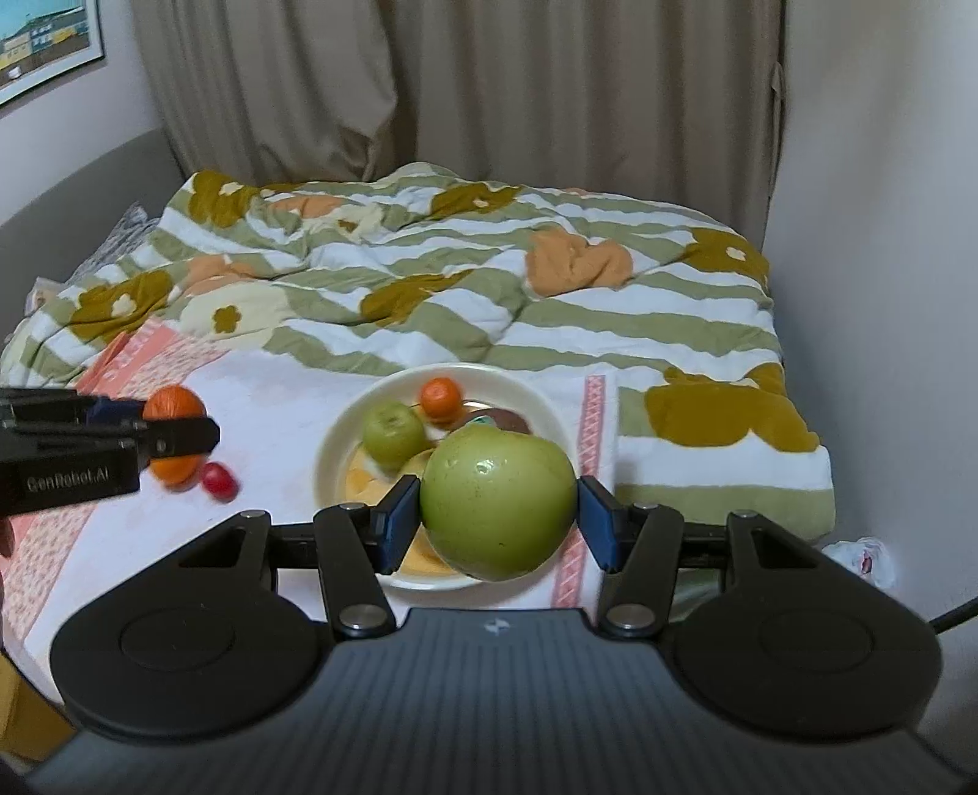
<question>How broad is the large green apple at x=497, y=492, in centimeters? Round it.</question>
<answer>4 cm.</answer>
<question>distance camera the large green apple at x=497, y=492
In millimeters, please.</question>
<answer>119 mm.</answer>
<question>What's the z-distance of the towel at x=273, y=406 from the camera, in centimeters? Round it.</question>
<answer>41 cm.</answer>
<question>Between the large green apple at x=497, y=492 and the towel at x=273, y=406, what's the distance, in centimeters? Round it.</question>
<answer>37 cm.</answer>
